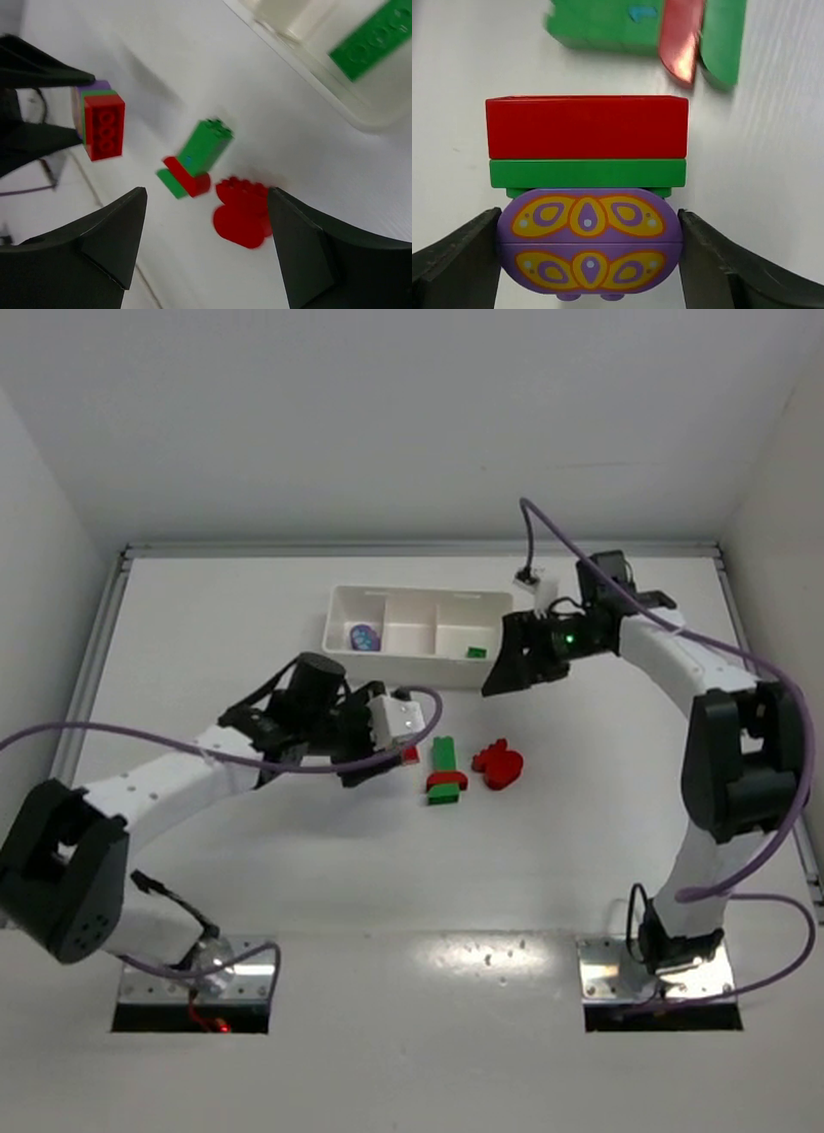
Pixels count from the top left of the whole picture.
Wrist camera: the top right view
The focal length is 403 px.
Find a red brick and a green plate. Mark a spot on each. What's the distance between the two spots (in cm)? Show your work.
Red brick: pixel (586, 127), depth ≈ 12.5 cm
Green plate: pixel (587, 173), depth ≈ 12.8 cm
Difference in the image plane ≈ 1.4 cm
Depth difference = 12.8 − 12.5 = 0.3 cm
Distance = √(difference in the image plane² + depth difference²) = √(1.4² + 0.3²) = 1.4 cm
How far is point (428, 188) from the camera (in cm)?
26.6
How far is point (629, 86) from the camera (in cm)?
23.4
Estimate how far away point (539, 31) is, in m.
0.243
